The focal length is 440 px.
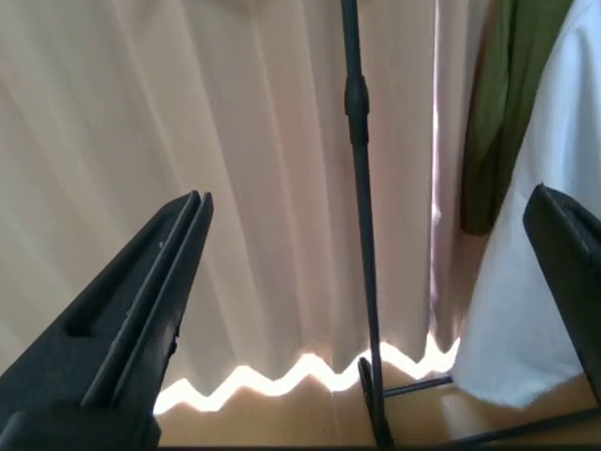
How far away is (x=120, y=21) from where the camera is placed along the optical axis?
62.7 centimetres

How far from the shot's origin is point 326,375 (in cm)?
120.1

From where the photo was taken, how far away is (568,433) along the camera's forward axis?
39.01 inches

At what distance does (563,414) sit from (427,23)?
98.7 centimetres

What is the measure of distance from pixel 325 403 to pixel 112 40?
38.25 inches

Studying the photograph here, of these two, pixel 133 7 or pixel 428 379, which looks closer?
pixel 133 7

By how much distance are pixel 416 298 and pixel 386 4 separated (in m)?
0.680

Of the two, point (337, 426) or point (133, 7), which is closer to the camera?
point (133, 7)

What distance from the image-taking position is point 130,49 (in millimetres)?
650

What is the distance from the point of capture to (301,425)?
1.124 m

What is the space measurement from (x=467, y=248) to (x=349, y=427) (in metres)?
0.549

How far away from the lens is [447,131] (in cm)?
80.7

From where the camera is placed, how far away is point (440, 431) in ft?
3.444

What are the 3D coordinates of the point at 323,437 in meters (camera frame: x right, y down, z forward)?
(0.061, 0.538, 1.093)

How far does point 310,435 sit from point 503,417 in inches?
19.38

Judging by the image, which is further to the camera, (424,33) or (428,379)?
(428,379)

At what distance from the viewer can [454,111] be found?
0.774 m

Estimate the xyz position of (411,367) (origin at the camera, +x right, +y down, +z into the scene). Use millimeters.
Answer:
(309, 394, 1172)

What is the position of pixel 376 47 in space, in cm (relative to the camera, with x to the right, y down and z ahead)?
(12.5, -28.9, 68.4)

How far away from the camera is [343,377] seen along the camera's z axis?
1.185m

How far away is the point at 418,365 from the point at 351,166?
0.650m
